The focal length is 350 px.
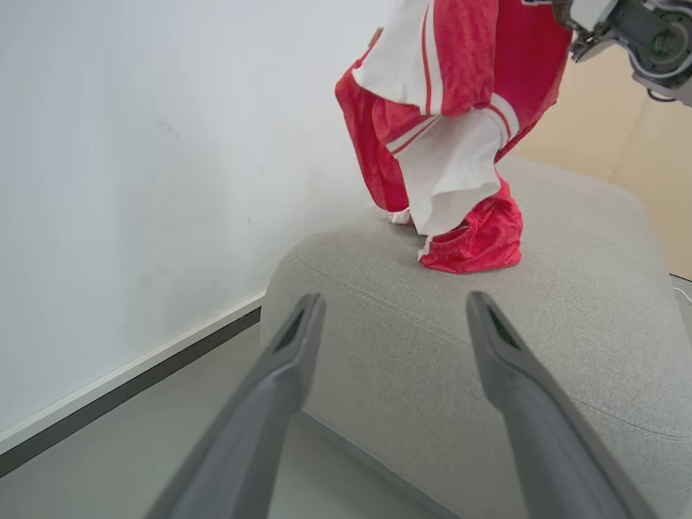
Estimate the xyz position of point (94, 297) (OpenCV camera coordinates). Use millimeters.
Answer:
(-360, 55, 542)

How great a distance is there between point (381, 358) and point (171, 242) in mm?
409

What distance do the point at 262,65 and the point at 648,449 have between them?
0.736 metres

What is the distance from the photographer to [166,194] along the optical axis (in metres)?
0.574

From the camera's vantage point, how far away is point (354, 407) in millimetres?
447

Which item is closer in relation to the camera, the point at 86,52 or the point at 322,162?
the point at 86,52

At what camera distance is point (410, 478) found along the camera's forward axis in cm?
43.6

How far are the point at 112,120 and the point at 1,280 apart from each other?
234 millimetres

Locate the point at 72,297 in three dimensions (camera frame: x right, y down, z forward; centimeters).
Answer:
(-37.4, 5.3, 51.7)

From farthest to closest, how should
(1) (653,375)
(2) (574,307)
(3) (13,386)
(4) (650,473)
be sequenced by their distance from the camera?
(3) (13,386), (2) (574,307), (1) (653,375), (4) (650,473)

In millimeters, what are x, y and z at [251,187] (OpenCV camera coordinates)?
(-175, -135, 697)

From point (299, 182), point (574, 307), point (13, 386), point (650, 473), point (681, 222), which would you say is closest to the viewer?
point (650, 473)

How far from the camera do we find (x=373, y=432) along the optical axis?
1.451ft

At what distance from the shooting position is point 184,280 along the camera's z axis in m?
0.655

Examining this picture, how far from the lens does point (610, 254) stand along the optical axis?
0.508m

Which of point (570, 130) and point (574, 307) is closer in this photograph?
point (574, 307)

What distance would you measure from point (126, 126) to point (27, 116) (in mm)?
104

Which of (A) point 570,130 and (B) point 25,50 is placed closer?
(B) point 25,50

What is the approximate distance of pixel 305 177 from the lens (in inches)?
31.59

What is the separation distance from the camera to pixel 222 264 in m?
0.708

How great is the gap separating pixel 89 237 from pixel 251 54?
0.368 metres

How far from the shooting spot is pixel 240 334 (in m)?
0.814

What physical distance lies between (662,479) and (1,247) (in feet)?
2.433
